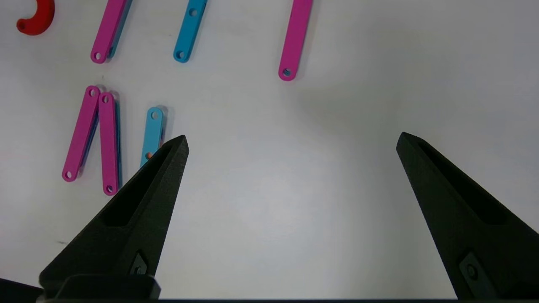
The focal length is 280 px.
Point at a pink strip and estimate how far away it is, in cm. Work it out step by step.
Location: (89, 107)
Endpoints: (68, 181), (96, 86)
Size in the image = √((96 − 68)² + (181 − 86)²) = 99 px
Physical size ≈ 13.0 cm
Depth = focal length × physical size / size in the image = 280 × 13.0 / 99 = 36.8 cm
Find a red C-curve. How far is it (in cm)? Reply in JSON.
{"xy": [34, 25], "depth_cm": 35.1}
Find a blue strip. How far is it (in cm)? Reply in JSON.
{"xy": [188, 27], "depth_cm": 31.5}
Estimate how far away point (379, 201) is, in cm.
29.8
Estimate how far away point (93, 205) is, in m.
0.362
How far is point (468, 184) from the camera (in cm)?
9.5
